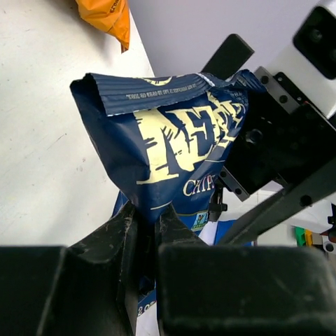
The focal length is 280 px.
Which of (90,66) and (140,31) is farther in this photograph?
(140,31)

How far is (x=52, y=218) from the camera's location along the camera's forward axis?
34.7 cm

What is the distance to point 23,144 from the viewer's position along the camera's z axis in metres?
0.320

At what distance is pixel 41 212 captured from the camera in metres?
0.333

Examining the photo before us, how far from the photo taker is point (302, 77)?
19.6 centimetres

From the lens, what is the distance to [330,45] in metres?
0.170

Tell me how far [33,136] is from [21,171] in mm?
47

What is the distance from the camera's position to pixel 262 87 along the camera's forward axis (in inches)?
7.71

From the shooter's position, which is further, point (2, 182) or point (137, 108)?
point (2, 182)

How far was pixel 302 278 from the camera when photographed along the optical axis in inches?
1.22

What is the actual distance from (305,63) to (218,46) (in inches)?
18.94

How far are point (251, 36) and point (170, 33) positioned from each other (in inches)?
7.11

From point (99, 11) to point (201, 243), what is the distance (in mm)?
431

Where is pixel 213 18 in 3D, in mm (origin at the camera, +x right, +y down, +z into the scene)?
(99, -323, 595)

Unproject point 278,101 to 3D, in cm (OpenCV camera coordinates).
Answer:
(8.0, -4.8, 20.0)

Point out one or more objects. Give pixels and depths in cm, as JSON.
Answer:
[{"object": "orange chip bag", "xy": [107, 14], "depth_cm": 42.4}, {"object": "blue chip bag", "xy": [166, 140], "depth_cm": 10.7}]

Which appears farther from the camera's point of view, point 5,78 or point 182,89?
point 5,78

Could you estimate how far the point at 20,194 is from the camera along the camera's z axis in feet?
1.014
